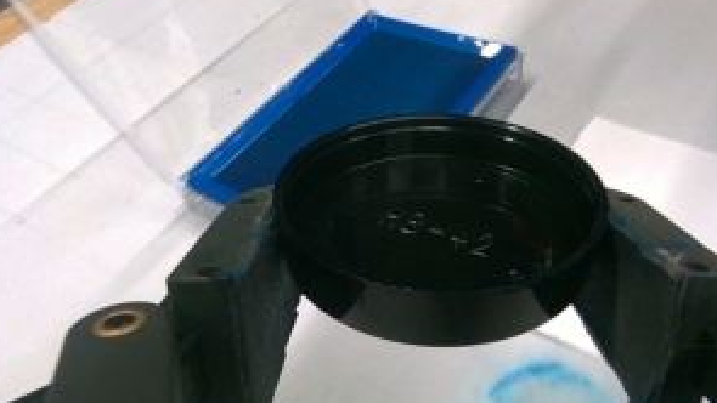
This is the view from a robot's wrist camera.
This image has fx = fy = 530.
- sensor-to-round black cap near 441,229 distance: 9.3 cm
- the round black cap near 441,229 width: 4.8 cm
